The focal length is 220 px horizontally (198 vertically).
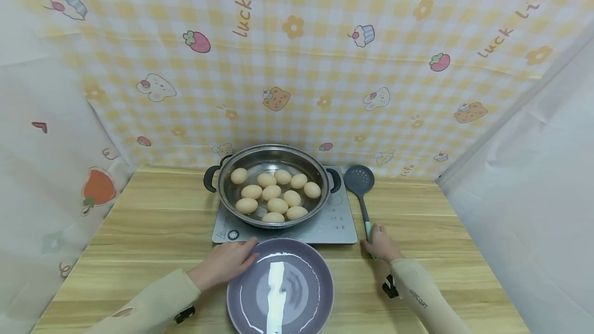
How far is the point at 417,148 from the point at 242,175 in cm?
54.1

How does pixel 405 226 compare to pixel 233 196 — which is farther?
pixel 405 226

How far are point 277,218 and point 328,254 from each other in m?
0.20

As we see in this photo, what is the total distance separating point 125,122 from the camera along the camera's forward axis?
1.738 ft

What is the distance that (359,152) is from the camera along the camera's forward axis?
2.273 ft

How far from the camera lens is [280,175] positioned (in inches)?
22.74

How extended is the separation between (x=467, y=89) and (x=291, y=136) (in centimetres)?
45.7

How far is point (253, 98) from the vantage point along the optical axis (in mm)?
512

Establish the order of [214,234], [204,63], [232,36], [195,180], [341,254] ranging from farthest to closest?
[195,180] > [341,254] > [214,234] > [204,63] > [232,36]

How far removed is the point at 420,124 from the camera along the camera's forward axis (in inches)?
24.19

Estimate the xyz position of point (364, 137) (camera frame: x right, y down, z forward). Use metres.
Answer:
(0.189, -0.096, 0.645)

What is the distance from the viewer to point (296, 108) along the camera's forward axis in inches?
21.29

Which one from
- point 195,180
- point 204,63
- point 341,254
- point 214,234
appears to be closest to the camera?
point 204,63

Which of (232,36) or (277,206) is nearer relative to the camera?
(232,36)

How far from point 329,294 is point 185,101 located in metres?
0.56

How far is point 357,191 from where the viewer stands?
68.5cm

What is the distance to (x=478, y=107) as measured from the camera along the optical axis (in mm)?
554

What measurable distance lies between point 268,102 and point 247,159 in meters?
0.18

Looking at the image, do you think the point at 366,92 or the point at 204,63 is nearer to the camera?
the point at 204,63

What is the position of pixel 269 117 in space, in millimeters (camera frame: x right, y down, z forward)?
(-79, -141, 557)

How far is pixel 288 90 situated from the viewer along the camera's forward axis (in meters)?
0.50

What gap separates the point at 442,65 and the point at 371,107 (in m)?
0.17

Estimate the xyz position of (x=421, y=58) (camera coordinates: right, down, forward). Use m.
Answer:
(0.262, -0.262, 0.471)
